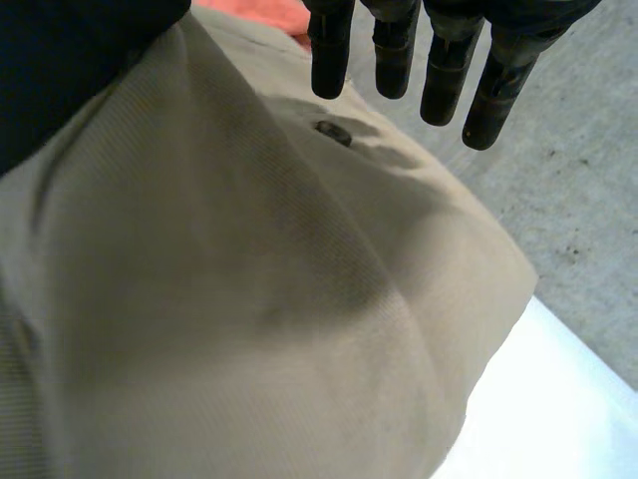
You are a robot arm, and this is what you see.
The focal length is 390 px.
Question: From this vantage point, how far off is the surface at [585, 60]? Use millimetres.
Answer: Looks like 506 mm.

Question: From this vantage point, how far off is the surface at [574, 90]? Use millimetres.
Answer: Looks like 512 mm.

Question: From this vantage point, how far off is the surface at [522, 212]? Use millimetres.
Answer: Looks like 548 mm.

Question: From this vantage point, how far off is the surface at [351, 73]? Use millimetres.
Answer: Looks like 690 mm.

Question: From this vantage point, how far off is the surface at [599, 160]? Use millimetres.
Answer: Looks like 499 mm.

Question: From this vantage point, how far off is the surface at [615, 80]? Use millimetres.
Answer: Looks like 489 mm.

